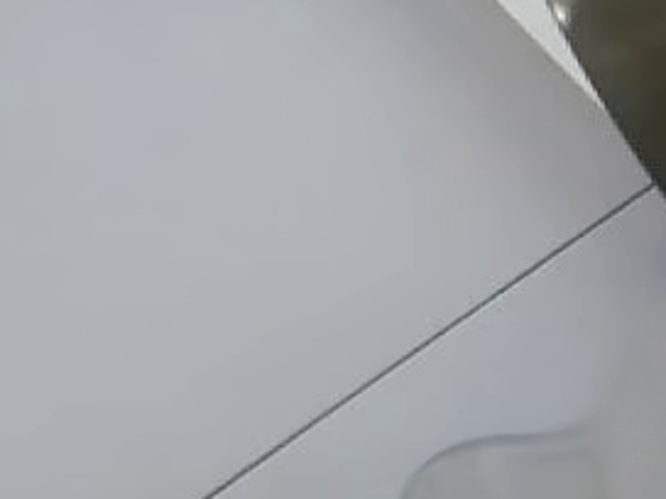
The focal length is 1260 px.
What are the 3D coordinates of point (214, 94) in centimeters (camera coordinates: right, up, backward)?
(-5.0, 6.5, -54.6)

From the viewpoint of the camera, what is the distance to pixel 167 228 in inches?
20.67

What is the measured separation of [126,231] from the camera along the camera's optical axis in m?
0.529

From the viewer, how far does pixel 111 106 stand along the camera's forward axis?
0.553 m

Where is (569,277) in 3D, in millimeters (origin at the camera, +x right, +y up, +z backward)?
(92, -11, -487)

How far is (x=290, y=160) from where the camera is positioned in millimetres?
527

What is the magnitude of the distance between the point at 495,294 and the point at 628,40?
305mm

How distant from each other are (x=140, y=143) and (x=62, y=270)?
0.207 feet

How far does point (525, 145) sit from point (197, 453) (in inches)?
7.12

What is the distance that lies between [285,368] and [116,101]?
0.476ft

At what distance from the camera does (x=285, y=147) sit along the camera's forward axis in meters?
0.530

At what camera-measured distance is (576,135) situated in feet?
1.698

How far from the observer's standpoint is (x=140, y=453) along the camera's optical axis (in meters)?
0.492

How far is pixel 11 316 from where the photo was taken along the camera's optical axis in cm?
52.7

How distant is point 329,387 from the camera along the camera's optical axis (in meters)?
0.486

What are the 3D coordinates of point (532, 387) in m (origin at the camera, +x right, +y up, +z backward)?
(0.075, -0.052, -0.468)

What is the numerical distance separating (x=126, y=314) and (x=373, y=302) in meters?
0.100

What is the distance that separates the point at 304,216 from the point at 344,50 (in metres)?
0.079
